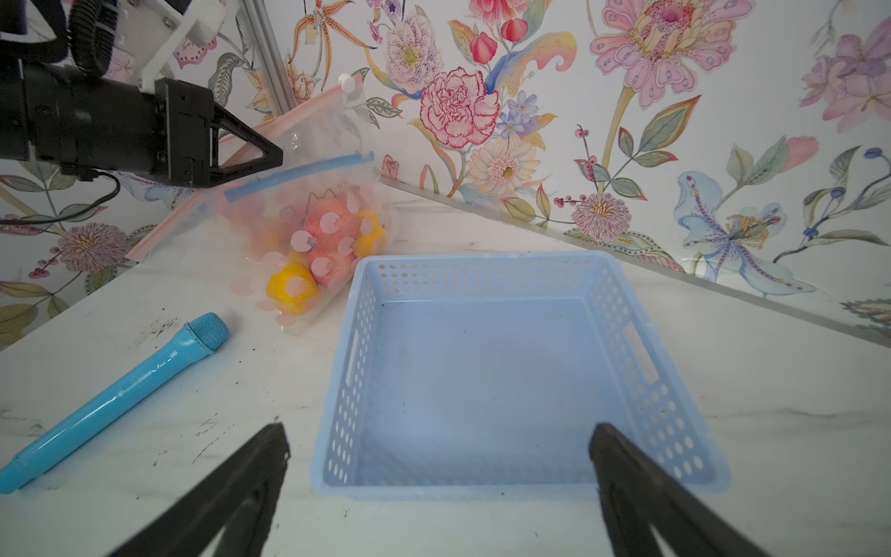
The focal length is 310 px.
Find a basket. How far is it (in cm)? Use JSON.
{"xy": [482, 277], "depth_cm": 43.9}
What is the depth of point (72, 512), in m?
0.32
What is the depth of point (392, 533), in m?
0.29
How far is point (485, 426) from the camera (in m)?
0.35
